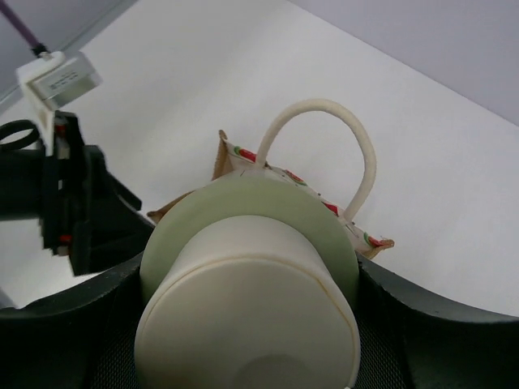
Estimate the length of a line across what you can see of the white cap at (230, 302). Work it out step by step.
Actual size: about 4.4 cm
Edges: (149, 302), (346, 302)
Size in the image = 346 - 149 = 197 px
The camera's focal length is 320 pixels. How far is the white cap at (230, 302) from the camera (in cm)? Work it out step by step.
Depth = focal length * actual size / size in the image = 320 * 4.4 / 197 = 7.1 cm
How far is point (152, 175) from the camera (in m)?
0.506
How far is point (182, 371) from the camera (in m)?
0.071
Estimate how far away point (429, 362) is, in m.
0.064
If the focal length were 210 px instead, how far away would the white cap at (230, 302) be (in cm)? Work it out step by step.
Depth = focal length * actual size / size in the image = 210 * 4.4 / 197 = 4.7 cm
